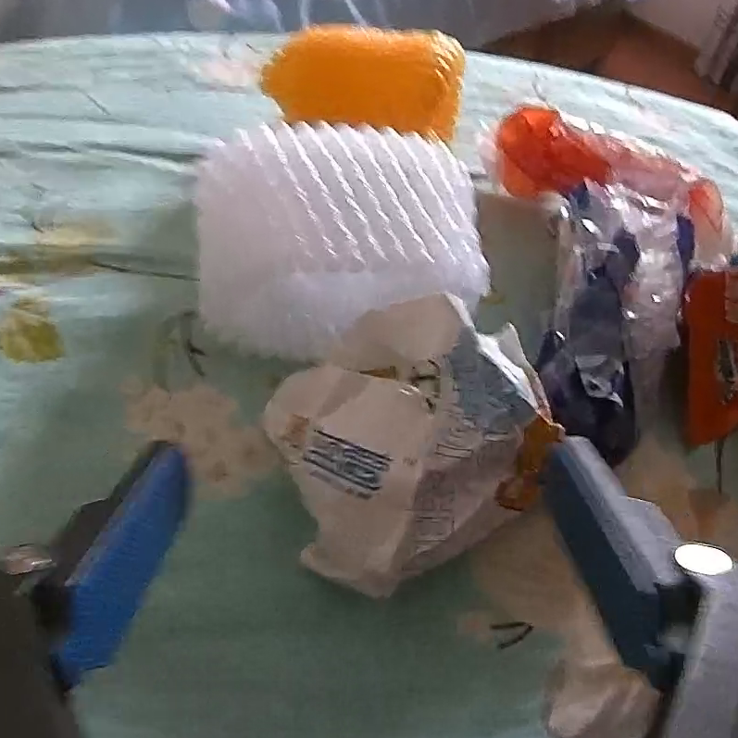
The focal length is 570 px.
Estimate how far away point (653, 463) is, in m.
0.155
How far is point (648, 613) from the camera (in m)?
0.062
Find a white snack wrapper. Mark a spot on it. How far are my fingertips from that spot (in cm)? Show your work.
Where the fingertips would meet: pixel (361, 445), depth: about 13.1 cm
White snack wrapper: pixel (397, 441), depth: about 11.4 cm
Forward = object depth - fingertip depth = 11.4 - 13.1 = -1.7 cm
Right of the fingertips: about 0.7 cm
Down from the fingertips: about -0.5 cm
Total distance = sqrt(forward^2 + right^2 + down^2) = sqrt((-1.7)^2 + 0.7^2 + (-0.5)^2) = 1.9 cm
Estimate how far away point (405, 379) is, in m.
0.119
